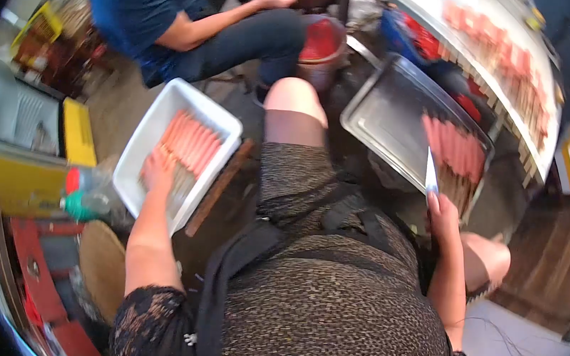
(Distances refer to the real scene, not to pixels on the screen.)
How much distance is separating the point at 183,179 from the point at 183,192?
1.35 inches

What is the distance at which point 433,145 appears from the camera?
0.52 metres

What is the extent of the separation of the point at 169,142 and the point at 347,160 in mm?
622

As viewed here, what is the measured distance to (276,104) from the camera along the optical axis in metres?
0.41

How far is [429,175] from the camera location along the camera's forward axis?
39.4 cm

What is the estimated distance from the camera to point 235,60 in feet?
1.80

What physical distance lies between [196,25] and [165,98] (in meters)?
0.21

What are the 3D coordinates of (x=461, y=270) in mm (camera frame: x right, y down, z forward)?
(335, 187, 293)

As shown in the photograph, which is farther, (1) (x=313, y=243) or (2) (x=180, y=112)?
(2) (x=180, y=112)

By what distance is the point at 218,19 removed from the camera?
440 mm

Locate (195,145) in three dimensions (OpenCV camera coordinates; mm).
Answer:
(-249, -86, 566)

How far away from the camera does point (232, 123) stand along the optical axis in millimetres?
478

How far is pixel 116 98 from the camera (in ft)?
4.33

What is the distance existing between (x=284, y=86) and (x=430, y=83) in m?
0.48

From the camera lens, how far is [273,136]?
16.93 inches

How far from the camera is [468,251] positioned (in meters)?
0.33

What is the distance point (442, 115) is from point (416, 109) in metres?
0.09

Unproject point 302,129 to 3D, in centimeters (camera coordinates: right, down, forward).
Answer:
(3.4, -9.5, 42.7)

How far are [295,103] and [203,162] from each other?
0.30m

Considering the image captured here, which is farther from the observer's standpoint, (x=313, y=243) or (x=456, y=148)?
(x=456, y=148)
